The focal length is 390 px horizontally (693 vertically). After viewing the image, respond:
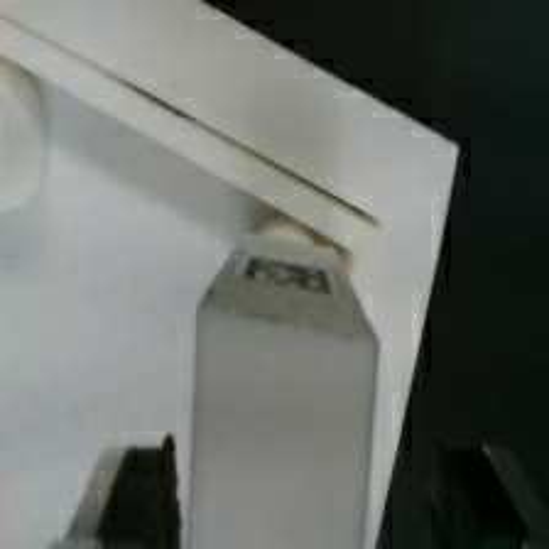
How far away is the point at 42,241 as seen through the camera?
15.5cm

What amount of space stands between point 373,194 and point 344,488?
0.073m

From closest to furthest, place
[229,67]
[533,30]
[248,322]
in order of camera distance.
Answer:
[248,322] → [229,67] → [533,30]

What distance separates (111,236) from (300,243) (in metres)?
0.078

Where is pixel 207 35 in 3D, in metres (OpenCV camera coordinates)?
(-0.022, -0.041, 0.121)

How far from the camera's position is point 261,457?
2.53 inches

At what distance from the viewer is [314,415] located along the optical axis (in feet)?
0.209

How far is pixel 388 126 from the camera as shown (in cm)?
12.4

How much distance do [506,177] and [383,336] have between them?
0.221ft

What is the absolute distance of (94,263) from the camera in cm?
15.6

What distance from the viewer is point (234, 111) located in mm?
124

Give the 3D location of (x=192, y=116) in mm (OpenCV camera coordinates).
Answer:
(-28, -28, 125)

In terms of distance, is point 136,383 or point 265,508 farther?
point 136,383

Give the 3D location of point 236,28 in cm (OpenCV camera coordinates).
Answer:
(-1.3, -4.2, 12.1)

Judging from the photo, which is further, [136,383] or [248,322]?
[136,383]

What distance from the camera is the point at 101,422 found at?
162 millimetres

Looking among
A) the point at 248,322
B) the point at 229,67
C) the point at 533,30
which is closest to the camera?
the point at 248,322

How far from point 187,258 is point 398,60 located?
0.305 ft

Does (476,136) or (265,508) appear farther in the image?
(476,136)

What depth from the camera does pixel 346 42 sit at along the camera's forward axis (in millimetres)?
149

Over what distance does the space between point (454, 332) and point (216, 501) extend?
0.126 m

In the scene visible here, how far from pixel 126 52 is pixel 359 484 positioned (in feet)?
0.337

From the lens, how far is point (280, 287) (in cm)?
8.0
